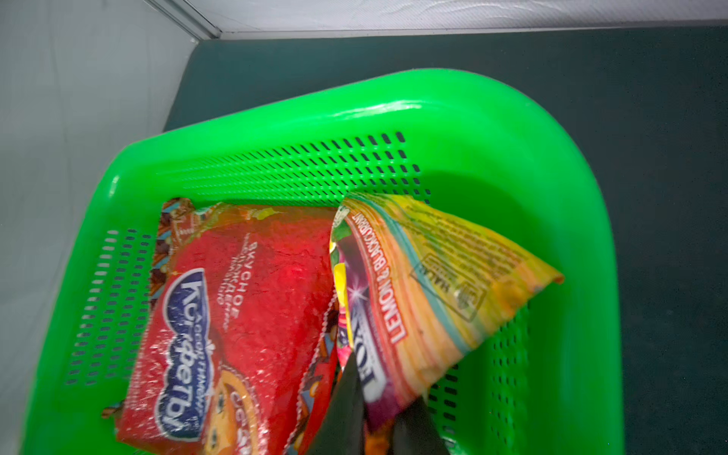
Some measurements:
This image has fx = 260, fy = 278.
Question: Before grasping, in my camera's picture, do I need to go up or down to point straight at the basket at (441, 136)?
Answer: up

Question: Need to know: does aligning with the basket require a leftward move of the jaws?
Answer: no

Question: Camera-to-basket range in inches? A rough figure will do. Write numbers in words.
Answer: four inches

